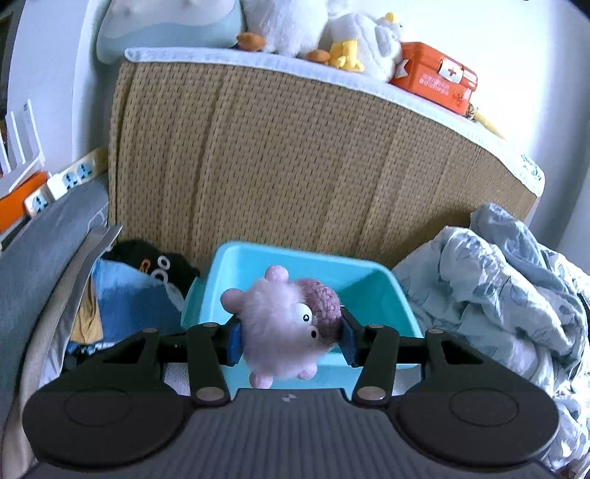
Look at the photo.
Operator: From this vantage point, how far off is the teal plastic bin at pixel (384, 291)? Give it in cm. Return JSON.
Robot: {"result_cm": 38.7}
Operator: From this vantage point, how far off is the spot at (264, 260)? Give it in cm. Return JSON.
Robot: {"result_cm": 38.2}
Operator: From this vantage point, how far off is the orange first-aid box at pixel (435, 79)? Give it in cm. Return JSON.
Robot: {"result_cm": 45.1}
